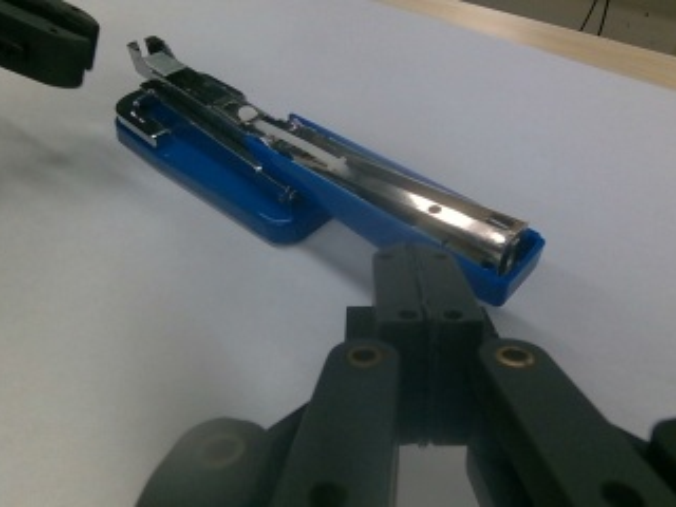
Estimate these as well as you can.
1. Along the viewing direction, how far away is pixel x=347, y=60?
I'd estimate 29.1 centimetres.
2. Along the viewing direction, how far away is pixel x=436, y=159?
I'd estimate 21.5 centimetres.
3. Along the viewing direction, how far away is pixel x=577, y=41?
I'd estimate 34.7 centimetres.
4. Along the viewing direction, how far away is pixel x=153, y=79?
I'd estimate 22.5 centimetres.
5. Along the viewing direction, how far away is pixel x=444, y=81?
I'd estimate 26.6 centimetres.
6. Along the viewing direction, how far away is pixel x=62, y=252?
I'd estimate 18.7 centimetres.
